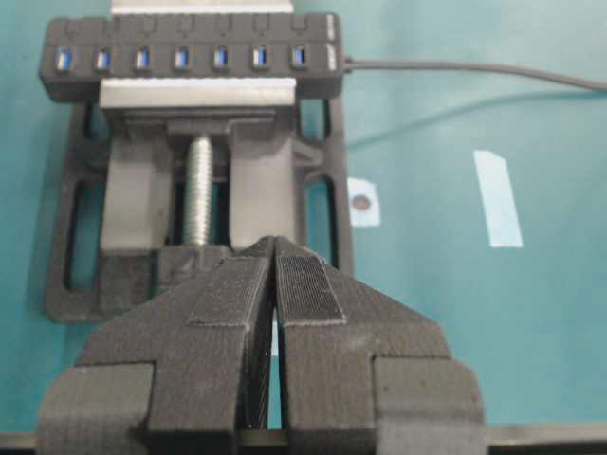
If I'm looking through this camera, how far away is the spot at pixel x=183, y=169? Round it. 33 centimetres
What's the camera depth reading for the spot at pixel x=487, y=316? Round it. 32 centimetres
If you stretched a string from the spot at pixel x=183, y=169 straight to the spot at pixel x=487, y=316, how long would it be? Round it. 18 centimetres
